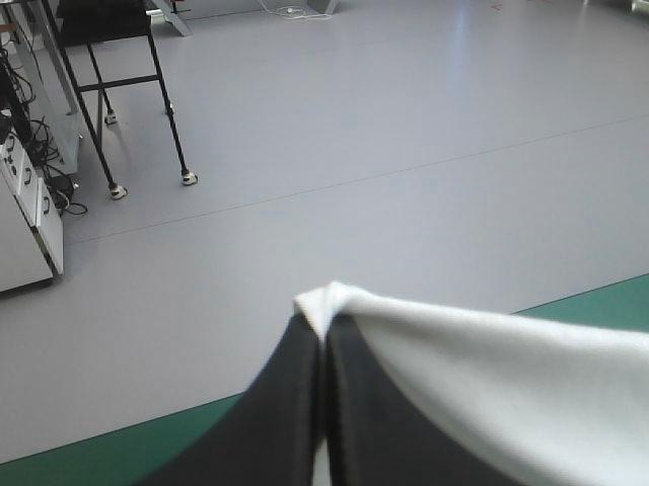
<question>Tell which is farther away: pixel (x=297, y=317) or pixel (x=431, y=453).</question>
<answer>Pixel (x=297, y=317).</answer>
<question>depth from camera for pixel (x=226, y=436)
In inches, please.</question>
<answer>2.7 in.</answer>
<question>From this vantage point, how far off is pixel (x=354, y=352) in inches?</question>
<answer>3.8 in.</answer>
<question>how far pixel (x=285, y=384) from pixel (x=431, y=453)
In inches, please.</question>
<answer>1.1 in.</answer>
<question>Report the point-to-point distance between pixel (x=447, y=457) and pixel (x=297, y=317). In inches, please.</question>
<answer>2.0 in.</answer>
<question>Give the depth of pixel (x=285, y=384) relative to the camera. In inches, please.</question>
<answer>3.3 in.</answer>
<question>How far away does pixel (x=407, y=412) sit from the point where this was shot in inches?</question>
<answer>3.1 in.</answer>
